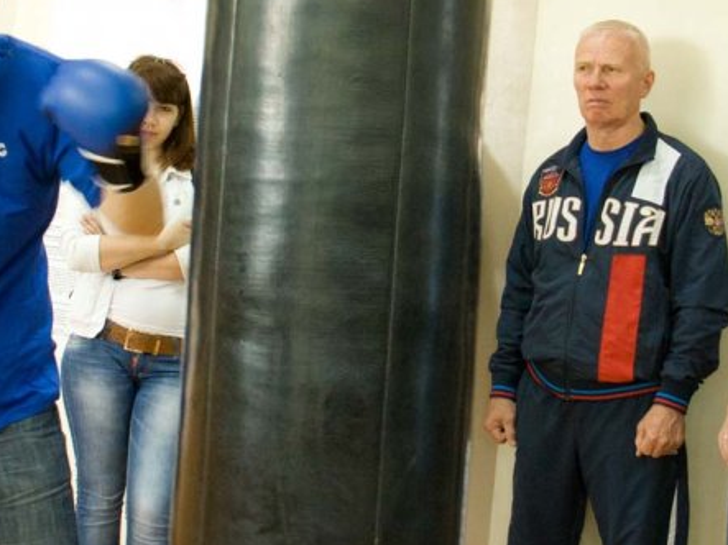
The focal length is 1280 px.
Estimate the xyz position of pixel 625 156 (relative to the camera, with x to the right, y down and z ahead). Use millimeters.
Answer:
(594, -263, 2879)

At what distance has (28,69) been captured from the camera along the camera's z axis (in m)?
2.12

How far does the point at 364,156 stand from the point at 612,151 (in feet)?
5.18

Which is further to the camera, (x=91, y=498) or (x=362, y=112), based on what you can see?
(x=91, y=498)

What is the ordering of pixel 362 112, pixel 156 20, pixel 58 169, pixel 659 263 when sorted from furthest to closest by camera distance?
1. pixel 156 20
2. pixel 659 263
3. pixel 58 169
4. pixel 362 112

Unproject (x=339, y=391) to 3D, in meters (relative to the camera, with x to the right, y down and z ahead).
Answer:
(-0.03, 0.13, 1.46)

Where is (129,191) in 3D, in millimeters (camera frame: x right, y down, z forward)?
(-360, -125, 1958)

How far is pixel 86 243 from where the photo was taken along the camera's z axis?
2934mm

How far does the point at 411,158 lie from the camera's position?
146 cm

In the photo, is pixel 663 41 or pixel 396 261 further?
pixel 663 41

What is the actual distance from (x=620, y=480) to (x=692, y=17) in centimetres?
110

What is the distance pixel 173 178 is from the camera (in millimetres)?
3016

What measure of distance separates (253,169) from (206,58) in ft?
0.62

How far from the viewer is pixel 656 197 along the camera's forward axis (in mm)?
2825

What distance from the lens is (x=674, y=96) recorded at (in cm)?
301

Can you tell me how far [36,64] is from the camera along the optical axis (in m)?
2.14

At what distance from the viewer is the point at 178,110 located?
9.97 ft

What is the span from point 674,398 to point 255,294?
1526 millimetres

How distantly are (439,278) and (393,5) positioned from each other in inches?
12.7

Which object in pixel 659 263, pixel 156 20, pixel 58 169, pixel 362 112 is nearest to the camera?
pixel 362 112

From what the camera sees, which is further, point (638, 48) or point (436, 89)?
point (638, 48)

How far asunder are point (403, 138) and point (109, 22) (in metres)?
2.34

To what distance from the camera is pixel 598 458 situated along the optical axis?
2.84 metres
